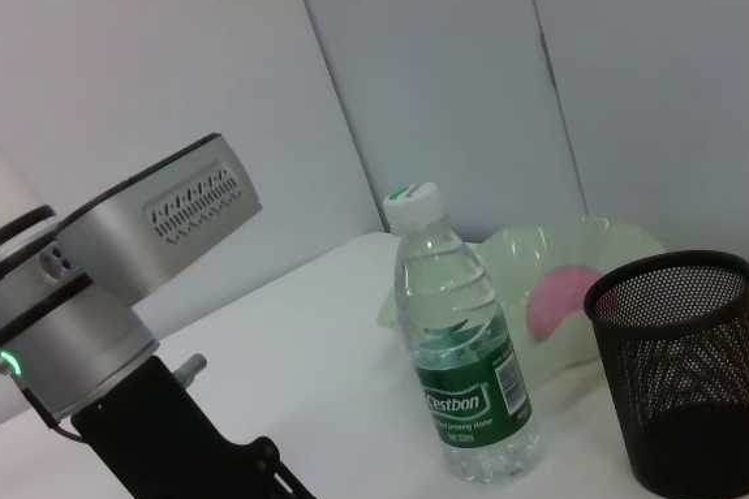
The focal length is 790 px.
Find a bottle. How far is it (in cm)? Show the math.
Pixel: (461, 357)
Opposite edges: (406, 188), (506, 477)
Size in pixels = sqrt((506 - 406)**2 + (477 - 188)**2) = 306 px
Actual size ~ 18.0 cm
Depth = focal length * actual size / size in pixels = 790 * 18.0 / 306 = 46.5 cm
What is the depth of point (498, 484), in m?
0.464
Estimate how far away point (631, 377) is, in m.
0.386
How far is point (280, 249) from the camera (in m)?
0.984
